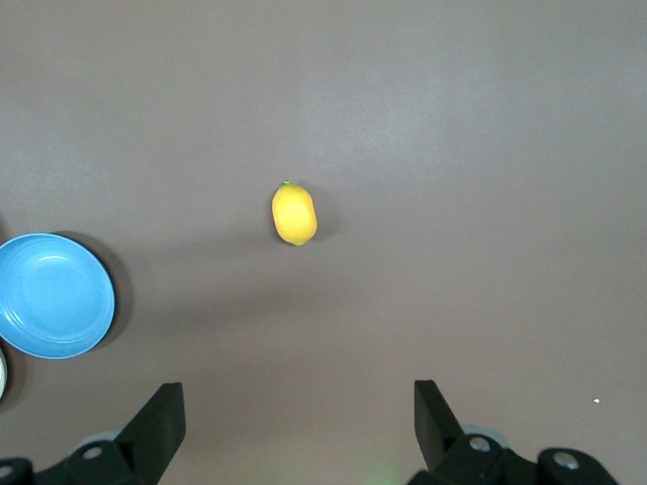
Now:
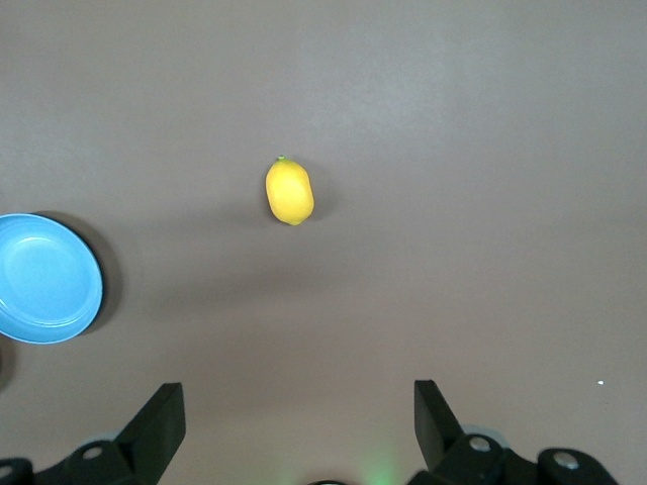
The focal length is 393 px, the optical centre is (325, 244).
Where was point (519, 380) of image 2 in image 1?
[516, 398]
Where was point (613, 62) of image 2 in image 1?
[594, 95]
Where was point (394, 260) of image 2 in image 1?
[394, 279]
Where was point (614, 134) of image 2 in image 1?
[598, 161]
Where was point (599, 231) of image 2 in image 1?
[589, 252]
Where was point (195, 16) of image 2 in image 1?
[209, 54]
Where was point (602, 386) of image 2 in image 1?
[598, 404]
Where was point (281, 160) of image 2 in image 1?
[286, 184]
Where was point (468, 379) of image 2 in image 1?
[467, 396]
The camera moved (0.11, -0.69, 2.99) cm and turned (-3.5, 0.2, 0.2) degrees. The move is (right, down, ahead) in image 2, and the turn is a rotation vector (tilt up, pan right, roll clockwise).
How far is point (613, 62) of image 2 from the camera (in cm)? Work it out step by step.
Same point in image 1: (594, 95)
Lens distortion: small
With the camera's turn undone = (594, 95) rotated by (3.5, -0.2, -0.2) degrees = (598, 66)
Parallax in x = 598 - 613 = -15 px
Pixels from centre = 598 - 325 = 273 px
Depth = (focal length * move right - pixels from centre * move ahead) / parallax = (393 * 0.11 - 273 * 2.99) / (-15) = (43.23 - 816.27) / (-15) = -773.04 / (-15) = 51.5 cm
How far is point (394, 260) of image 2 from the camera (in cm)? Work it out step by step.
Same point in image 1: (394, 279)
Lens distortion: small
With the camera's turn undone = (394, 279) rotated by (3.5, -0.2, -0.2) degrees = (392, 255)
Parallax in y = 255 - 260 = -5 px, too small to triangulate
Depth ~ 58.3 cm
